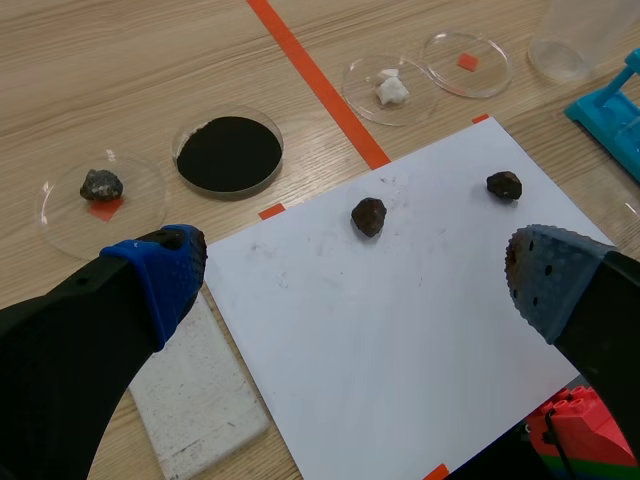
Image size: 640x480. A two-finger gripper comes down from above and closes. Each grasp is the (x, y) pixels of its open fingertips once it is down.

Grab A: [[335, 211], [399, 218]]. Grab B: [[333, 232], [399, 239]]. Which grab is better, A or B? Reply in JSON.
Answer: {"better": "A", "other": "slips"}

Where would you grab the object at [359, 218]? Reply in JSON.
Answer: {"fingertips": [[337, 210], [395, 232]]}

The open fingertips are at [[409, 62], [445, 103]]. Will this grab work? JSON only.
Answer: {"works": false, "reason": "misses"}

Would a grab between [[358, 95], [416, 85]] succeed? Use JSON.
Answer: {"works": true}

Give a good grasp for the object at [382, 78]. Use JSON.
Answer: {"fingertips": [[362, 93], [410, 87]]}

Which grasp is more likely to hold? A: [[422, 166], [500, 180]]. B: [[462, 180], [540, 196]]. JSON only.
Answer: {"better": "B", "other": "finger_hits_object"}

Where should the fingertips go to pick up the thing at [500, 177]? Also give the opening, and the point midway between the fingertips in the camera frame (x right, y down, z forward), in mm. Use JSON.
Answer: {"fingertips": [[482, 209], [521, 170]], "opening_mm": 61, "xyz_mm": [147, -48, 321]}

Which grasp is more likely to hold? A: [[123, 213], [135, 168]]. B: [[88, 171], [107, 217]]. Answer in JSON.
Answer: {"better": "B", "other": "slips"}

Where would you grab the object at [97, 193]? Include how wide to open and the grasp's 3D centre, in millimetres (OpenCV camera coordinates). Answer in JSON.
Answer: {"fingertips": [[100, 213], [109, 169]], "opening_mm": 40, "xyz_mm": [-165, -43, 295]}

